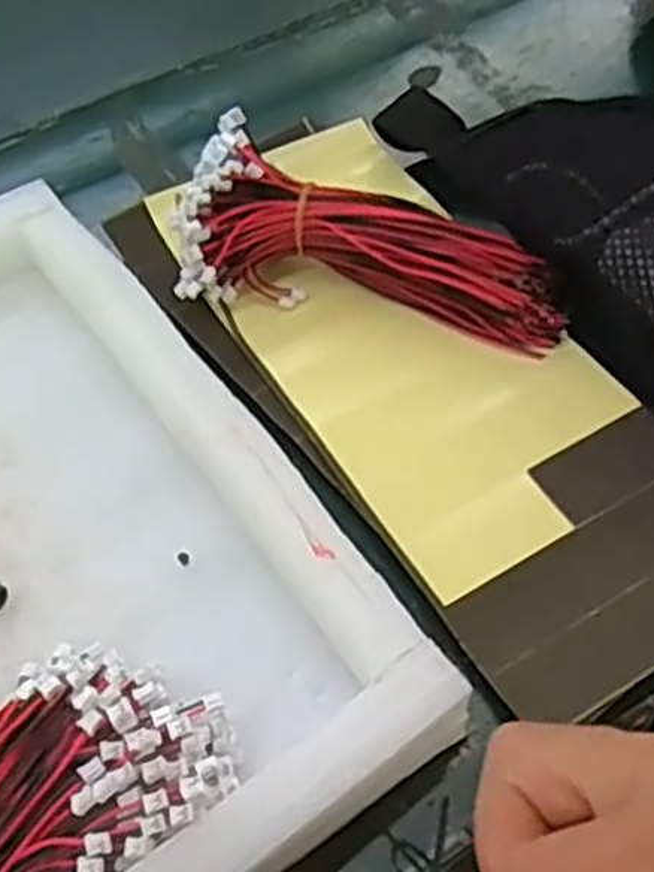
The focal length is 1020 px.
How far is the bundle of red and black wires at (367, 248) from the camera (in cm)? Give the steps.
Opposite edges: (171, 216), (551, 278)
True span ~ 16.7 cm
Span in pixels = sqrt((551 - 171)**2 + (278 - 216)**2) = 385 px
Depth = focal length * true span / span in pixels = 1020 * 16.7 / 385 = 44.2 cm
